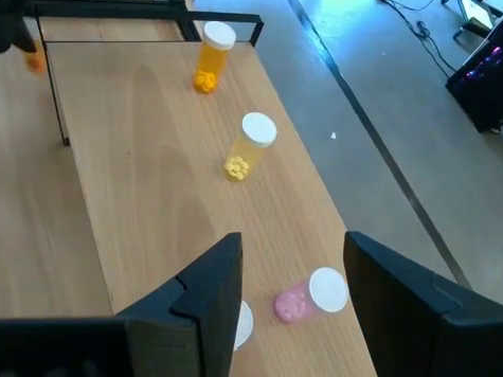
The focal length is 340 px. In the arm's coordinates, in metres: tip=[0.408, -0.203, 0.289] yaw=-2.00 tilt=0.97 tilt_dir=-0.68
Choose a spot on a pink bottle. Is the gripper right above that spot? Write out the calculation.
Pink bottle: at (319, 297)
Spot straight below the gripper: (206, 327)
Error right in the image ≈ 0.051 m
Error up in the image ≈ 0.010 m
Image right, in the arm's axes = (cos(yaw), sin(yaw)) = (cos(-2.00), sin(-2.00)) = (-0.416, -0.909)
Image up, in the arm's axes = (-sin(yaw), cos(yaw)) = (0.909, -0.416)
Move = error right × image right + error up × image up = 0.051 × (-0.416, -0.909) + 0.010 × (0.909, -0.416) = (-0.012, -0.051) m
New position = tip + move = (0.408, -0.203) + (-0.012, -0.051) = (0.396, -0.254) m
Length of the move = √((-0.012)² + (-0.051)²) = 0.052 m
Lined up (within 0.02 m)? 0.052 ≥ 0.02, so no
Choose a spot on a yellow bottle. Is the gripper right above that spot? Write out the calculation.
Yellow bottle: at (218, 32)
Spot straight below the gripper: (206, 327)
Error right in the image ≈ -0.027 m, after correcting for the viewing angle (in raw pixels, the point is right of the landing spot)
Error up in the image ≈ 0.212 m
Image right, in the arm's axes = (cos(yaw), sin(yaw)) = (cos(-2.00), sin(-2.00)) = (-0.416, -0.909)
Image up, in the arm's axes = (-sin(yaw), cos(yaw)) = (0.909, -0.416)
Move = error right × image right + error up × image up = -0.027 × (-0.416, -0.909) + 0.212 × (0.909, -0.416) = (0.204, -0.064) m
New position = tip + move = (0.408, -0.203) + (0.204, -0.064) = (0.612, -0.267) m
Length of the move = √(0.204² + (-0.064)²) = 0.214 m
Lined up (within 0.02 m)? 0.214 ≥ 0.02, so no
